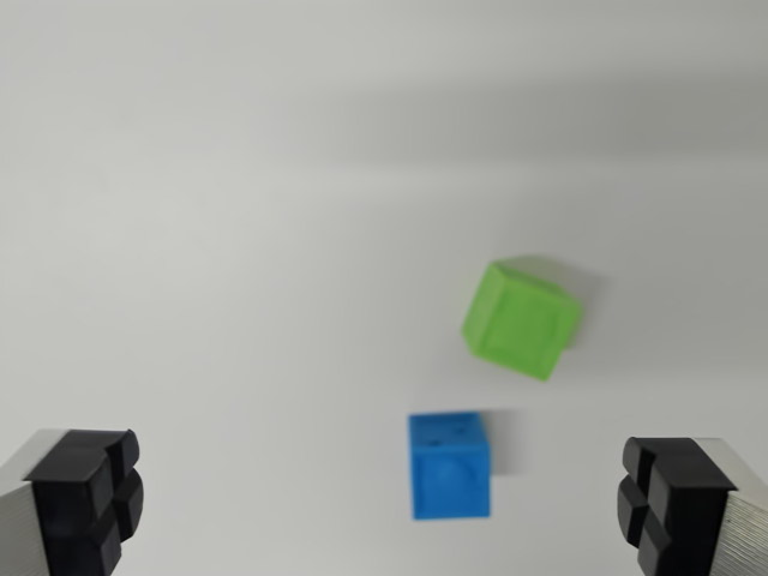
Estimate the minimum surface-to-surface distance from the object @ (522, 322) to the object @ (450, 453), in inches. 2.1 inches
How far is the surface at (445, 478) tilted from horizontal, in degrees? 1 deg
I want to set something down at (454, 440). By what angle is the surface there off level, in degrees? 86 deg
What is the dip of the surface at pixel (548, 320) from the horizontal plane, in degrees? 2 deg
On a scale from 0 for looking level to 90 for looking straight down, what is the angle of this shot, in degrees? 78 deg
